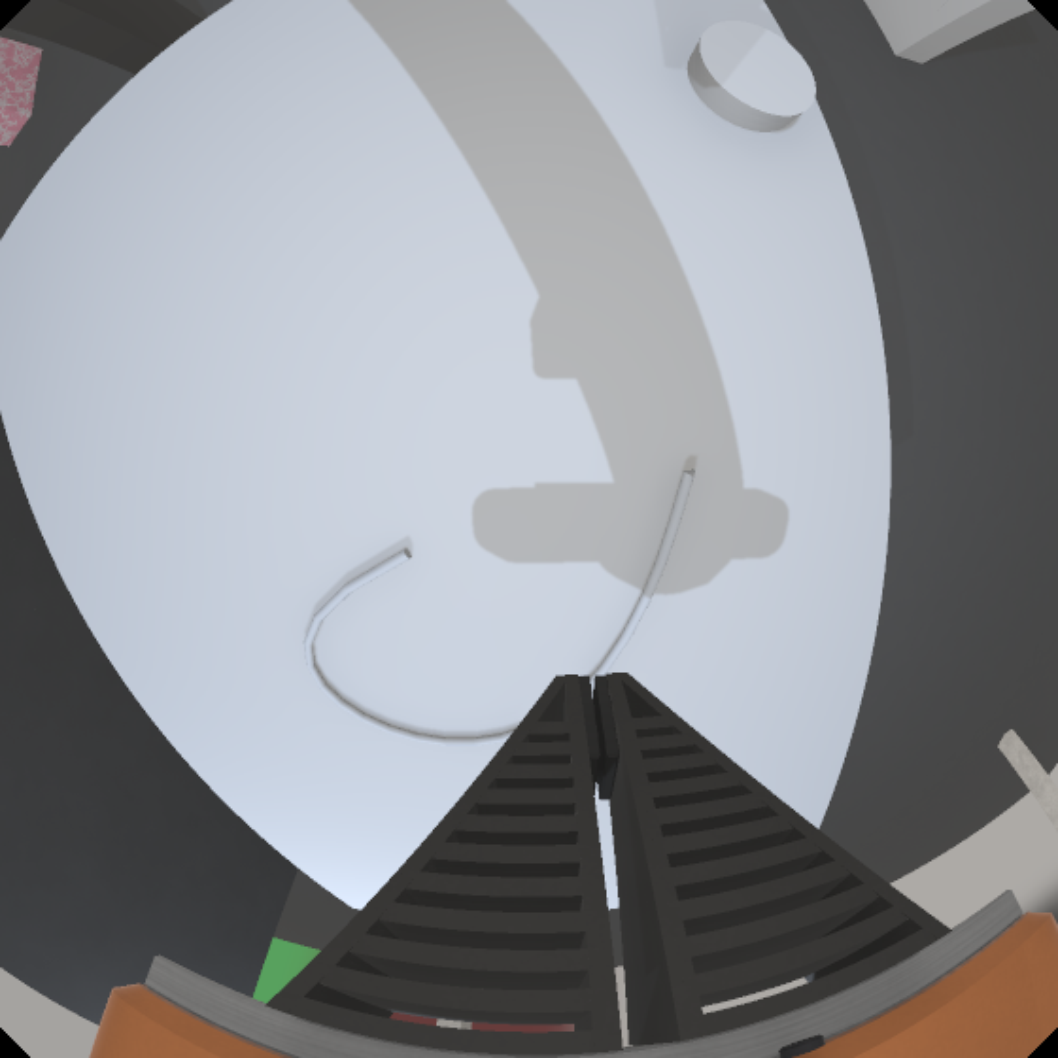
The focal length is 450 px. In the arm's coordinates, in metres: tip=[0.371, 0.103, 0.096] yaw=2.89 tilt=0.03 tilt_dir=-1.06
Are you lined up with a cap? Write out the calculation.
Cap: pixel (745, 84)
Spot straight below the gripper: (566, 496)
Offset right in the image ≈ 0.078 m
Offset up in the image ≈ 0.191 m
Image right, in the arm's axes = (cos(yaw), sin(yaw)) = (cos(2.89), sin(2.89)) = (-0.969, 0.249)
Image up, in the arm's axes = (-sin(yaw), cos(yaw)) = (-0.249, -0.969)
Move = offset right · image right + offset up · image up = 0.078 · (-0.969, 0.249) + 0.191 · (-0.249, -0.969) = (-0.123, -0.166) m
New position = tip + move = (0.371, 0.103) + (-0.123, -0.166) = (0.248, -0.063) m
Length of the move = √((-0.123)² + (-0.166)²) = 0.207 m
Lined up (within 0.02 m)? 0.207 ≥ 0.02, so no
